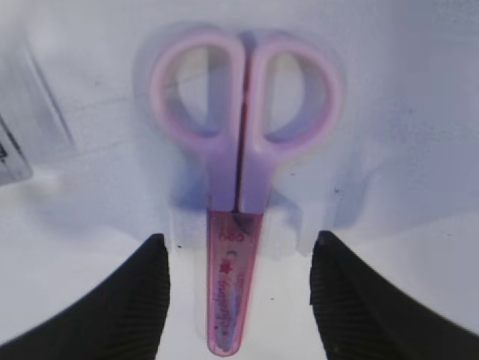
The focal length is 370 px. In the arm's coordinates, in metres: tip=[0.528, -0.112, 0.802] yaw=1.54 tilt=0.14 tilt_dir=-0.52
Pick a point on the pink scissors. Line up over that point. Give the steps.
Pink scissors: pixel (240, 157)
Where the gripper would land: (237, 241)
Gap right in the image: about 0.000 m
Gap up in the image: about 0.029 m
Image right, in the arm's axes = (cos(yaw), sin(yaw)) = (cos(1.54), sin(1.54)) = (0.031, 1.000)
Image up, in the arm's axes = (-sin(yaw), cos(yaw)) = (-1.000, 0.031)
Move = gap right * image right + gap up * image up = 0.000 * (0.031, 1.000) + 0.029 * (-1.000, 0.031) = (-0.029, 0.001) m
Goal = tip + move = (0.528, -0.112) + (-0.029, 0.001) = (0.499, -0.111) m
Length of the move = sqrt((-0.029)^2 + 0.001^2) = 0.029 m
Lined up before moving (within 0.02 m)? 0.029 >= 0.02, so no
